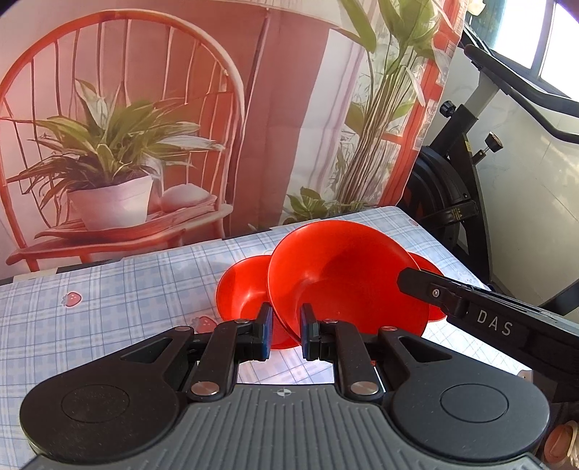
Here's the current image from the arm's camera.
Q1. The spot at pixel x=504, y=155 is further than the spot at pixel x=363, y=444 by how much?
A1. 60.8 centimeters.

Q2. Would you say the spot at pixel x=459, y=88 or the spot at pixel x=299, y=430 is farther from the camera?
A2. The spot at pixel x=459, y=88.

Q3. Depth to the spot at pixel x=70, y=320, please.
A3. 22.6 centimeters.

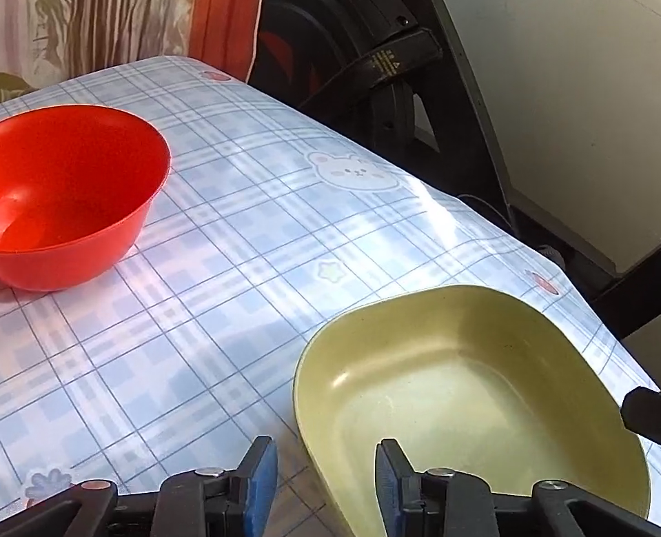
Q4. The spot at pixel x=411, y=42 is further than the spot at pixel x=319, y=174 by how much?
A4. 23.8 centimeters.

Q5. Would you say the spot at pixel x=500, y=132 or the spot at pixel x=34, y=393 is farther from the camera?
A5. The spot at pixel x=500, y=132.

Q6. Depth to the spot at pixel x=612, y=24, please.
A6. 60.0 centimeters.

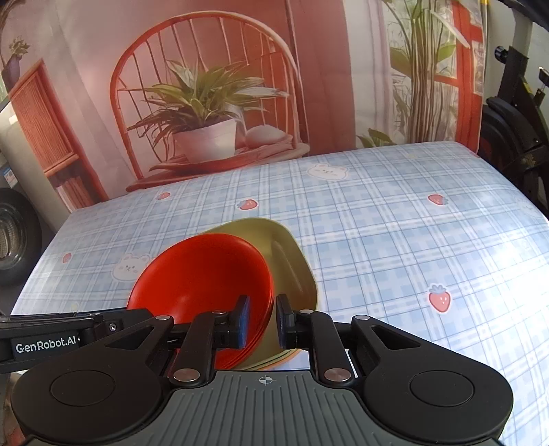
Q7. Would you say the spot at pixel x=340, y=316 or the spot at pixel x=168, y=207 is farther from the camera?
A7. The spot at pixel x=168, y=207.

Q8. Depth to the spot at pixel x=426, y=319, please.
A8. 19.4 centimeters.

